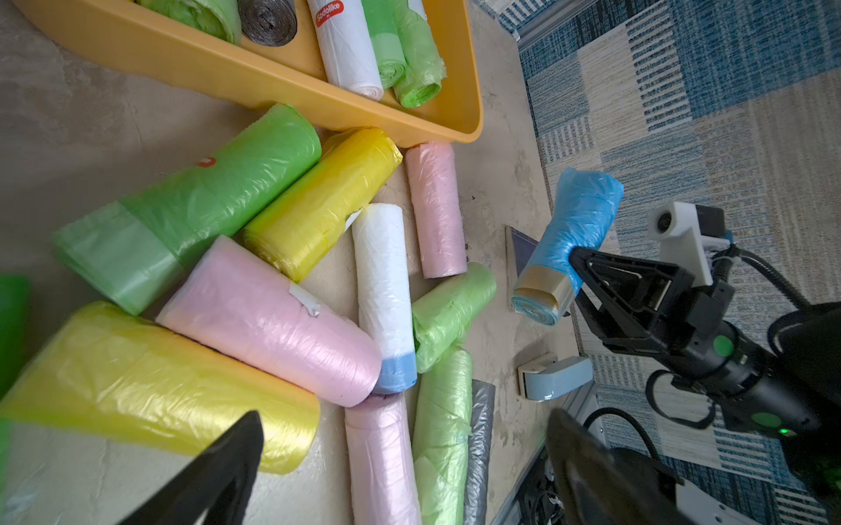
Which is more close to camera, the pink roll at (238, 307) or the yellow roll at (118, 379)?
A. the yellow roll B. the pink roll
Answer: A
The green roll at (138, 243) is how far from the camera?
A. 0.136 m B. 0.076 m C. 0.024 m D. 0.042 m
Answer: A
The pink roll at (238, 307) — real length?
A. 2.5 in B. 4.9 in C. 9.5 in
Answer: B
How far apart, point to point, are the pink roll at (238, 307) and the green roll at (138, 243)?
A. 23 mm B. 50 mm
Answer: B
